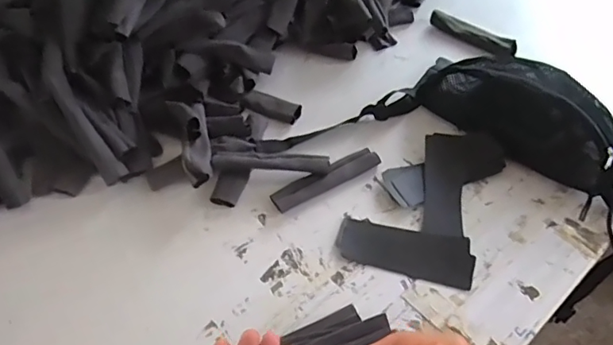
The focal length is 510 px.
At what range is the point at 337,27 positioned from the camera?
84.1 centimetres

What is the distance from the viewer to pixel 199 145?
68.5 cm

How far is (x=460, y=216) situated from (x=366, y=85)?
26.6 centimetres

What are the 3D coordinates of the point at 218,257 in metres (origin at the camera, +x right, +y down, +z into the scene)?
(-0.107, 0.104, 0.626)

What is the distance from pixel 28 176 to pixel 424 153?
55.0 cm

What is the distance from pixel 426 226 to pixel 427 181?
65mm

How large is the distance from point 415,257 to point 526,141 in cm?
21.3

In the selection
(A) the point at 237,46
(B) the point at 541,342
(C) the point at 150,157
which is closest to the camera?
(C) the point at 150,157

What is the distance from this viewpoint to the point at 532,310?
548 millimetres

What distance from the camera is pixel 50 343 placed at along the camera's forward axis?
0.584m

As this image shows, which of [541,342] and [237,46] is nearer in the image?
[237,46]

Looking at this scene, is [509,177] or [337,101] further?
[337,101]

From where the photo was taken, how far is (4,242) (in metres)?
0.673

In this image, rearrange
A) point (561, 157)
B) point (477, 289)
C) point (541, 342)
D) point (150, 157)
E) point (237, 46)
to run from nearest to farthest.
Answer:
point (477, 289) → point (561, 157) → point (150, 157) → point (237, 46) → point (541, 342)

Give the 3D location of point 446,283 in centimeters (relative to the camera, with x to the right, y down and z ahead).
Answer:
(16.0, 12.6, 57.3)

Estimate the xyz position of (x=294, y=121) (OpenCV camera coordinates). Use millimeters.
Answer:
(-18, -74, 743)

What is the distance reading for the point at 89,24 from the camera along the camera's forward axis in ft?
2.285

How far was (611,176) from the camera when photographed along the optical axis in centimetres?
60.7

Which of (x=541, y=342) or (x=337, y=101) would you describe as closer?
(x=337, y=101)

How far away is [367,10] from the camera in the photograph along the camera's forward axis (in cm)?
79.3

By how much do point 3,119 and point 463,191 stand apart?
60.3 cm

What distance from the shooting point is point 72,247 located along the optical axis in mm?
665

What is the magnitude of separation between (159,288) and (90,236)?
132 millimetres
